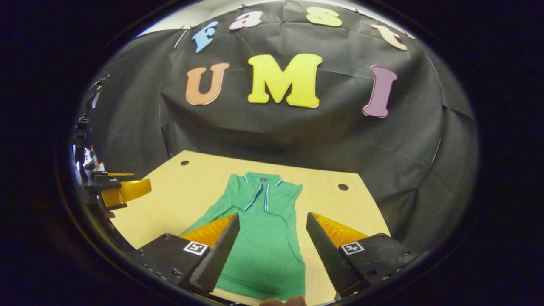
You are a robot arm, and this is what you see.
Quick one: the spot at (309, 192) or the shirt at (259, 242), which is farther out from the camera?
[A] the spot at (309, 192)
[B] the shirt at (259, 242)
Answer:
A
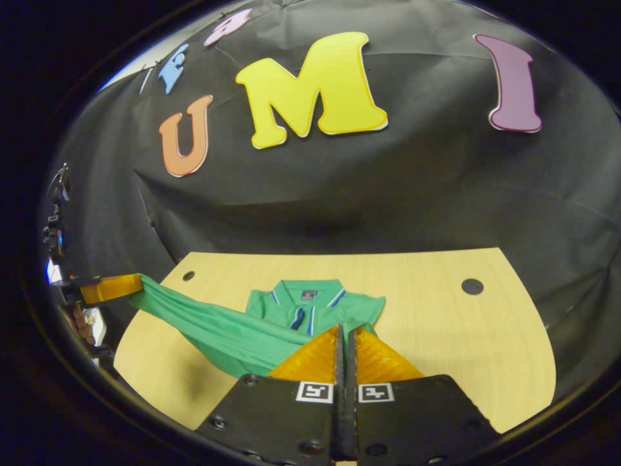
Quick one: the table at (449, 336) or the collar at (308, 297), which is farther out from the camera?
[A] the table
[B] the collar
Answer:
B
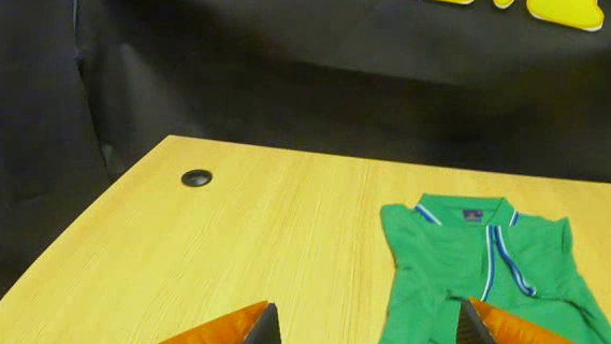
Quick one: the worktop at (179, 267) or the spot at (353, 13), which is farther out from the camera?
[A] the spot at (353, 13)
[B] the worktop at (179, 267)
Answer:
A
